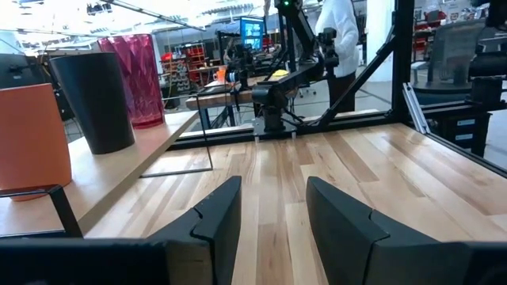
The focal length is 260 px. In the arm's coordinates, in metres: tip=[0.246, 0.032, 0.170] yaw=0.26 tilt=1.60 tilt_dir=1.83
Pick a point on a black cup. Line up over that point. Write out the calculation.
Black cup: at (89, 72)
Going straight down, the gripper lands: below the image
Offset right in the image ≈ -0.204 m
Offset up in the image ≈ 0.221 m
Image right, in the arm's axes = (cos(yaw), sin(yaw)) = (cos(0.26), sin(0.26)) = (0.966, 0.257)
Image up, in the arm's axes = (-sin(yaw), cos(yaw)) = (-0.257, 0.966)
Move = offset right × image right + offset up × image up = -0.204 × (0.966, 0.257) + 0.221 × (-0.257, 0.966) = (-0.254, 0.161) m
New position = tip + move = (0.246, 0.032) + (-0.254, 0.161) = (-0.008, 0.193) m
Length of the move = √((-0.254)² + 0.161²) = 0.301 m
Lined up before moving (within 0.02 m)? 0.301 ≥ 0.02, so no
